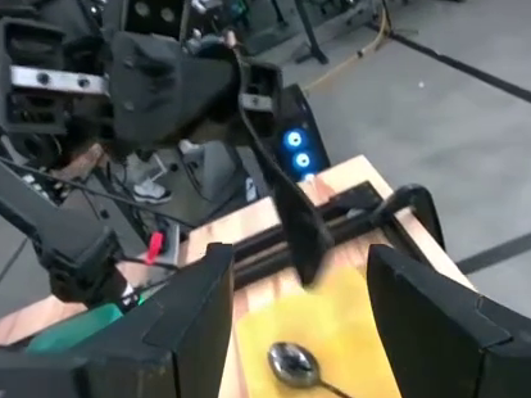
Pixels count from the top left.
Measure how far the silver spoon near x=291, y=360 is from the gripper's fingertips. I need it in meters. 0.309
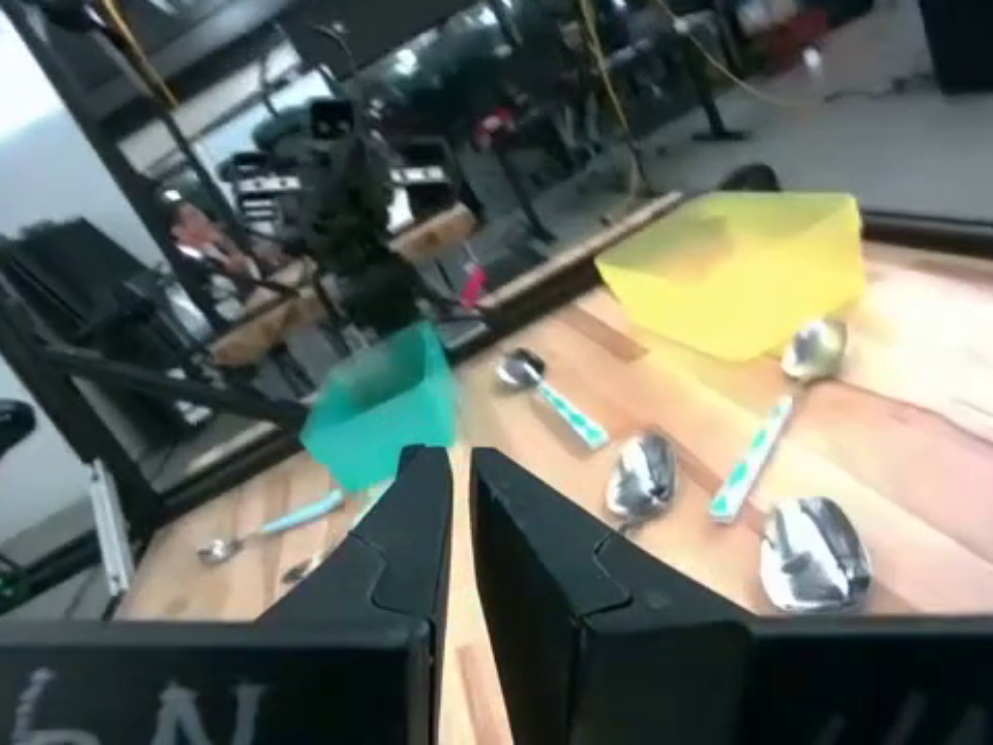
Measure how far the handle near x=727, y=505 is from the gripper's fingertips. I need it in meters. 0.287
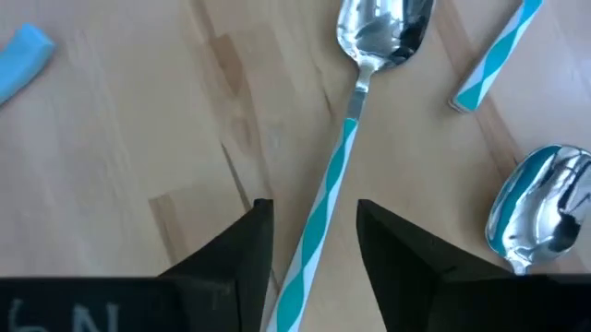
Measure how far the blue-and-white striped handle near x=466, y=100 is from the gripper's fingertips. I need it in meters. 0.087
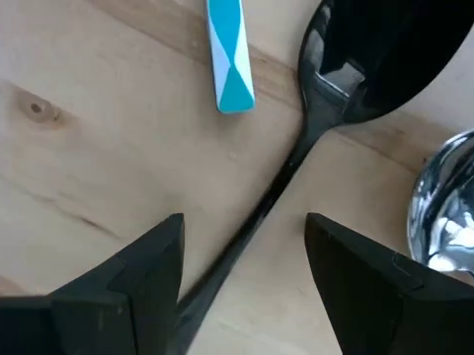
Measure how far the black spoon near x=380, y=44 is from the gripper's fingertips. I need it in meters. 0.069
